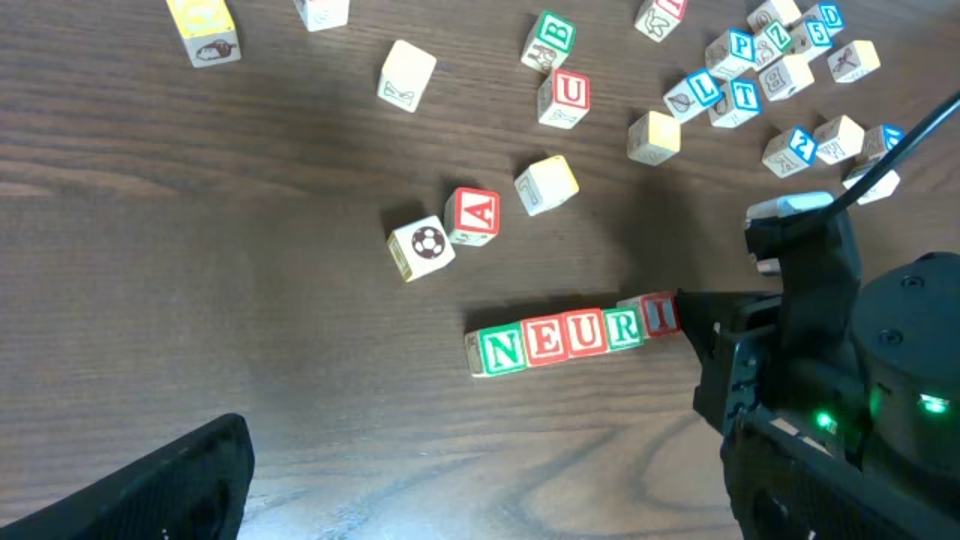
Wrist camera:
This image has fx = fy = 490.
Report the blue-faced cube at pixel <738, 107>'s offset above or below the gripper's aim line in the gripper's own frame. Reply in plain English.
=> Move 1.5 cm up.
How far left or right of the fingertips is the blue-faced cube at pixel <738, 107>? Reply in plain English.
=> 22.4 cm to the right.
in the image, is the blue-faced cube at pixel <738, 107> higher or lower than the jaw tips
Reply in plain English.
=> The blue-faced cube at pixel <738, 107> is higher in the image.
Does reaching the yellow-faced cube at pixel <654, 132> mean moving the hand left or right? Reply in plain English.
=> It's right for the yellow-faced cube at pixel <654, 132>.
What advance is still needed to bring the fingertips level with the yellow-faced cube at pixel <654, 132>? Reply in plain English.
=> 32.4 cm from the fingertips.
